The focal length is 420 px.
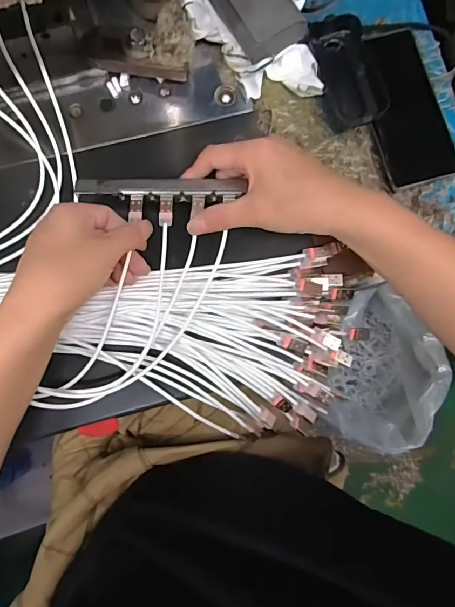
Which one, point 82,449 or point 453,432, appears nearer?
point 82,449

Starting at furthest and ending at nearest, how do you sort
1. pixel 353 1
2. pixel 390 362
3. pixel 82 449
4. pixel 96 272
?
pixel 390 362 > pixel 82 449 > pixel 353 1 > pixel 96 272

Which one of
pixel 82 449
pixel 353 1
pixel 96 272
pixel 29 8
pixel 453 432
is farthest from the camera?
pixel 453 432

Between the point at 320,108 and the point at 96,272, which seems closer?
the point at 96,272

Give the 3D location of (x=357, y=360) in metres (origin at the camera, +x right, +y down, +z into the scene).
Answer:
(0.313, 0.139, 1.030)

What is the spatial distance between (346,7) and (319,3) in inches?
1.41

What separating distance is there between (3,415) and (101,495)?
0.765 feet

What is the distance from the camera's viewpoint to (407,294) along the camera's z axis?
14.14 inches

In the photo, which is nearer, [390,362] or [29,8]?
[29,8]

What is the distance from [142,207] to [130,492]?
340 mm

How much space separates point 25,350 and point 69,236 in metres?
0.091

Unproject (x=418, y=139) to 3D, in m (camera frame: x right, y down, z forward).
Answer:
(0.197, -0.169, 0.439)

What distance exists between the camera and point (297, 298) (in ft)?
1.275

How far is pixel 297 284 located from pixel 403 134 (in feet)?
0.690

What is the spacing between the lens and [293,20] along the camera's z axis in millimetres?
380

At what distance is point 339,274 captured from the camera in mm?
405

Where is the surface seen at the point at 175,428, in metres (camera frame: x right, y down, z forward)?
(-0.065, 0.156, 0.526)

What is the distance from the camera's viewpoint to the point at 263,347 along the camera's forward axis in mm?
391

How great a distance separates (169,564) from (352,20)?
0.519 m

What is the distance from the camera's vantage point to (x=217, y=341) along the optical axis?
0.386m

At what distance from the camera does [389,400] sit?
1034 mm

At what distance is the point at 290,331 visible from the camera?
38.5 cm

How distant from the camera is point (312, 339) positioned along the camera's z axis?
38.4 centimetres
